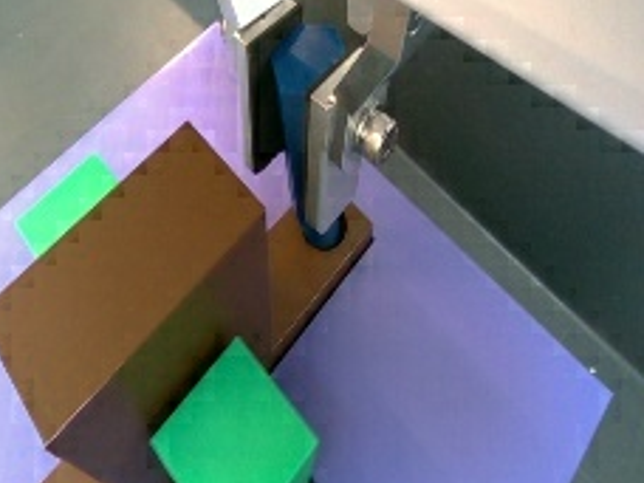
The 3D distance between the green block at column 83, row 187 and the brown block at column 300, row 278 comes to 83 millimeters.
